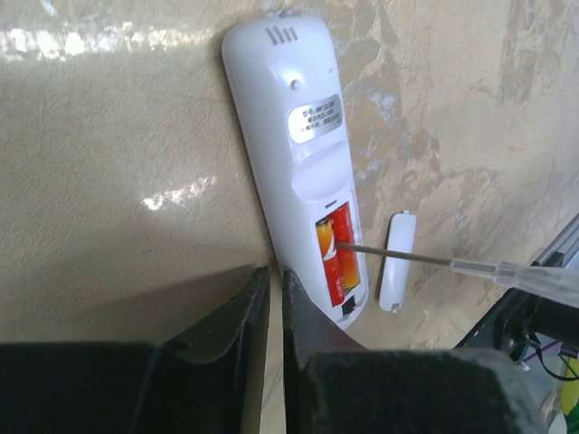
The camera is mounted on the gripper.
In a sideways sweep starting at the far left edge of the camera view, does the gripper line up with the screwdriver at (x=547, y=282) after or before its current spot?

after

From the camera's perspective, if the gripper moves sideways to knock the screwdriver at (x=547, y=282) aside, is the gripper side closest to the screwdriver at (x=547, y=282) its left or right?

right

